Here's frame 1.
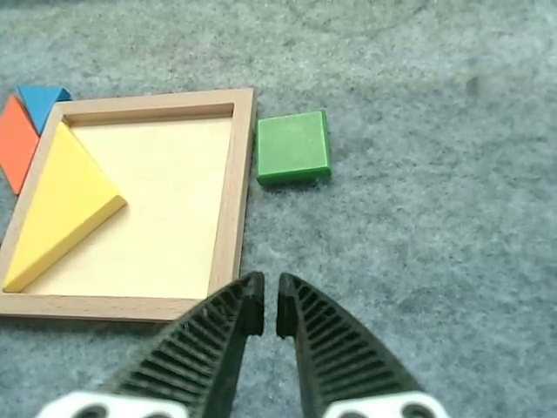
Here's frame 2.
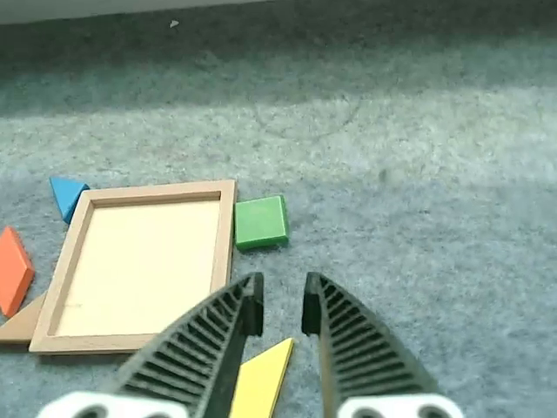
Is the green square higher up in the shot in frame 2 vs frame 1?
no

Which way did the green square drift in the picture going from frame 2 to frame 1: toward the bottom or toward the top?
toward the top

